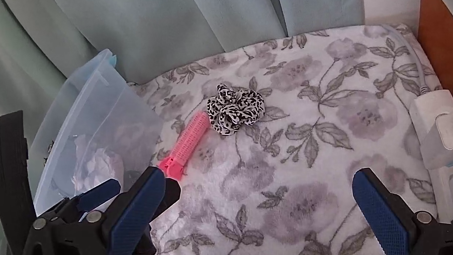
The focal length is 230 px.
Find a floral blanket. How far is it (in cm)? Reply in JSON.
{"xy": [266, 235], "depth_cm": 19.9}
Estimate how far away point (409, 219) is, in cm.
6.1
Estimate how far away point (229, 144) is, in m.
0.29
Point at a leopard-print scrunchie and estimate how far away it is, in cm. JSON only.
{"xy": [231, 109], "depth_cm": 28.5}
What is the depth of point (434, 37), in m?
0.21
